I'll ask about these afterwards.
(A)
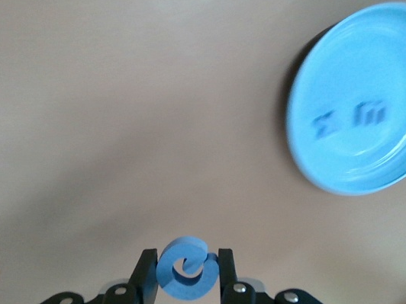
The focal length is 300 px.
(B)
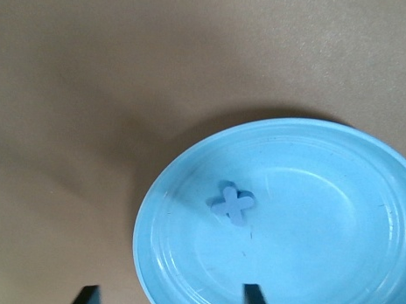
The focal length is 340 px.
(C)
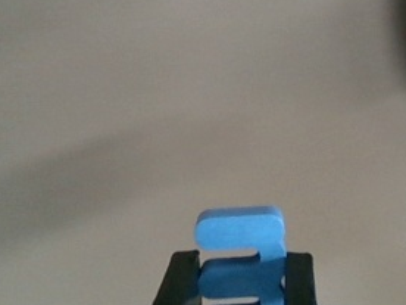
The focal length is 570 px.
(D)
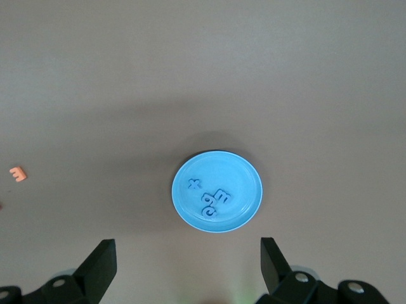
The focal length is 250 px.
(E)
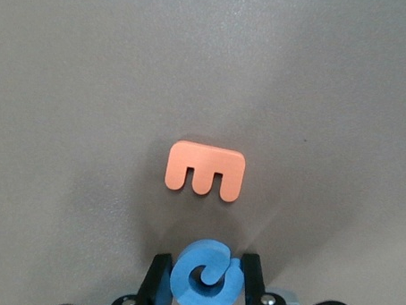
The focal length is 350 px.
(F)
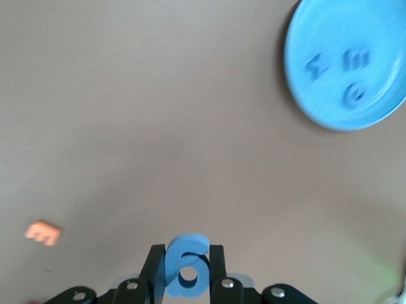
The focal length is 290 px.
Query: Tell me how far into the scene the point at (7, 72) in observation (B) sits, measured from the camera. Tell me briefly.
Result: Close to 21.7 cm.
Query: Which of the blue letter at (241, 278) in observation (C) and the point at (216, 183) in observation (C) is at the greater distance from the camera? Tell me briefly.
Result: The point at (216, 183) in observation (C) is further away.
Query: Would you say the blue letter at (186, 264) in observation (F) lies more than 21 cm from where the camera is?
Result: no
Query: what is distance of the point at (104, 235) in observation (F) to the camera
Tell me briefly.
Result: It's 37.7 cm away.
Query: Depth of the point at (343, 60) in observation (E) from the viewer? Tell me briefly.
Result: Roughly 13.9 cm from the viewpoint.
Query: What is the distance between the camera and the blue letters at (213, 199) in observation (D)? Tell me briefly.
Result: Around 56.0 cm.
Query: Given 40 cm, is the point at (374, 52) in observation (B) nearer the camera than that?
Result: yes
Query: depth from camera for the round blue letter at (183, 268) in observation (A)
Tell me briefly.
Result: I'd estimate 14.8 cm.
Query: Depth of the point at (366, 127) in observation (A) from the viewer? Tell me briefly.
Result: Approximately 33.5 cm.
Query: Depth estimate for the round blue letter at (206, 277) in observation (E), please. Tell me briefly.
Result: The camera is 14.6 cm from the round blue letter at (206, 277) in observation (E).
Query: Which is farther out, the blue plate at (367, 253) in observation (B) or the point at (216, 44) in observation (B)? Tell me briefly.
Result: That's the blue plate at (367, 253) in observation (B).
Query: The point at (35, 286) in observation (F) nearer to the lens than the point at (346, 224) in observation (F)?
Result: yes
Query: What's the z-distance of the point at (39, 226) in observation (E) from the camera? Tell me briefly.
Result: It's roughly 16.2 cm from the lens.
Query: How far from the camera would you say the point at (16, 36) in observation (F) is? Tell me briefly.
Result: 30.6 cm.
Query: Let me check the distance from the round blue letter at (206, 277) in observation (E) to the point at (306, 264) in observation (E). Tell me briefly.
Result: It's about 4.6 cm.
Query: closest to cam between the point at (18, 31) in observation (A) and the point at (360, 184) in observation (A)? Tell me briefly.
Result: The point at (18, 31) in observation (A) is closest.
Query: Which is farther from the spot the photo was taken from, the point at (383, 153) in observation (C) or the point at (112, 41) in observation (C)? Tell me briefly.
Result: Probably the point at (383, 153) in observation (C).
